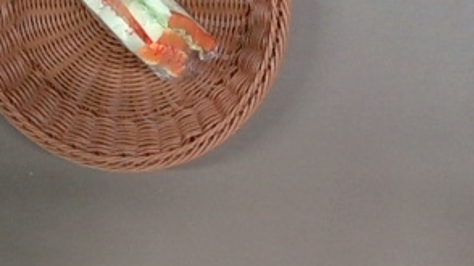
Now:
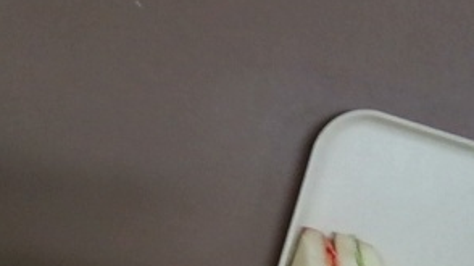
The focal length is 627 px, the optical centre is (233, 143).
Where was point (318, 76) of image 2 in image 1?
out of view
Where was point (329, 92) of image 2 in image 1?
out of view
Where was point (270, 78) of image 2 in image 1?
out of view
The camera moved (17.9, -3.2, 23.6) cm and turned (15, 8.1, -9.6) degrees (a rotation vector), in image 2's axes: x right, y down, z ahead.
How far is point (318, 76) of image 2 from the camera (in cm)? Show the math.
Same point in image 1: out of view, so can't triangulate
Depth ≈ 39.3 cm
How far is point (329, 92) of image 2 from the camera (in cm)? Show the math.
Same point in image 1: out of view, so can't triangulate
Depth ≈ 39.3 cm
